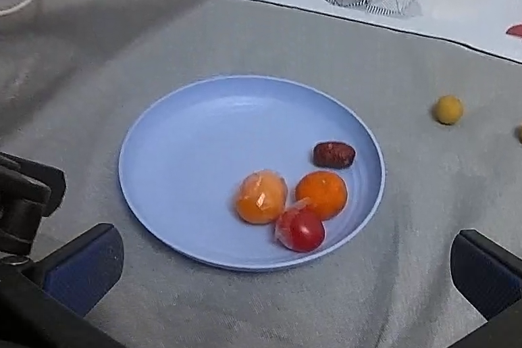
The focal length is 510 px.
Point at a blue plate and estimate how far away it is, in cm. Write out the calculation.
Position in the image: (192, 146)
Edge pixels: (119, 163), (384, 183)
Apparent size = √((384 - 119)² + (183 - 163)²) = 266 px
Actual size ≈ 19.7 cm
Depth = focal length · actual size / apparent size = 510 · 19.7 / 266 = 37.8 cm
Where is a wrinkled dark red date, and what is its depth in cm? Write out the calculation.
Position in the image: (335, 155)
Edge pixels: (312, 155), (354, 155)
Apparent size = 354 - 312 = 42 px
Actual size ≈ 3.3 cm
Depth = focal length · actual size / apparent size = 510 · 3.3 / 42 = 40.1 cm
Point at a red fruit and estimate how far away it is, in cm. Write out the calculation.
Position in the image: (301, 232)
Edge pixels: (282, 213), (318, 246)
Apparent size = √((318 - 282)² + (246 - 213)²) = 49 px
Actual size ≈ 3.3 cm
Depth = focal length · actual size / apparent size = 510 · 3.3 / 49 = 34.3 cm
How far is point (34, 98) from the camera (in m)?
0.39
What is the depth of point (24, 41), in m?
0.36
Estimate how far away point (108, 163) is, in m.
0.38
